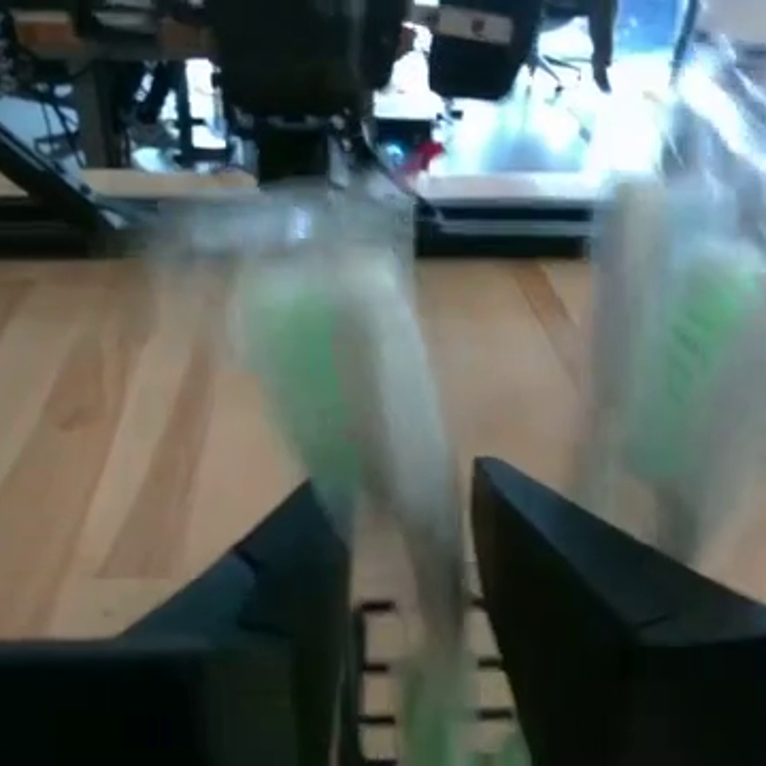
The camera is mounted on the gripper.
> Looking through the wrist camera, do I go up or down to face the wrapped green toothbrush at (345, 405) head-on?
Looks like up.
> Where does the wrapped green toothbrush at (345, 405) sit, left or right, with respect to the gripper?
Should be left.
